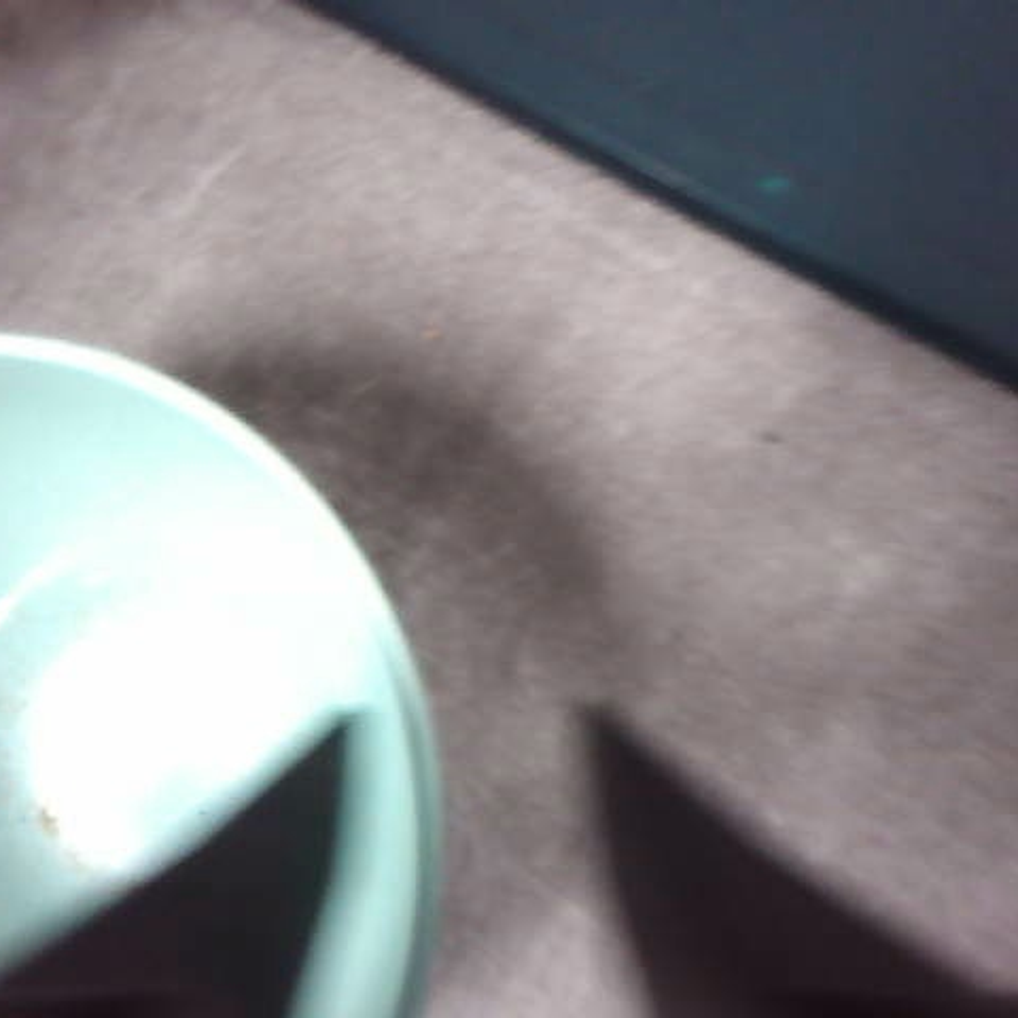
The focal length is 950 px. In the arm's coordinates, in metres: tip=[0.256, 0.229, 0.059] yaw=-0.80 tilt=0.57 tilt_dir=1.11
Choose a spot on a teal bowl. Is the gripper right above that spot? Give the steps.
Teal bowl: pixel (75, 613)
Where the gripper would land: (514, 721)
Gap right in the picture ≈ -0.072 m
Gap up in the picture ≈ 0.017 m
Picture right, in the arm's axes = (cos(yaw), sin(yaw)) = (cos(-0.80), sin(-0.80)) = (0.697, -0.717)
Picture up, in the arm's axes = (-sin(yaw), cos(yaw)) = (0.717, 0.697)
Move = gap right × picture right + gap up × picture up = -0.072 × (0.697, -0.717) + 0.017 × (0.717, 0.697) = (-0.038, 0.063) m
Goal = tip + move = (0.256, 0.229) + (-0.038, 0.063) = (0.218, 0.292) m
Distance to move = √((-0.038)² + 0.063²) = 0.074 m
Lined up (within 0.02 m)? 0.074 ≥ 0.02, so no
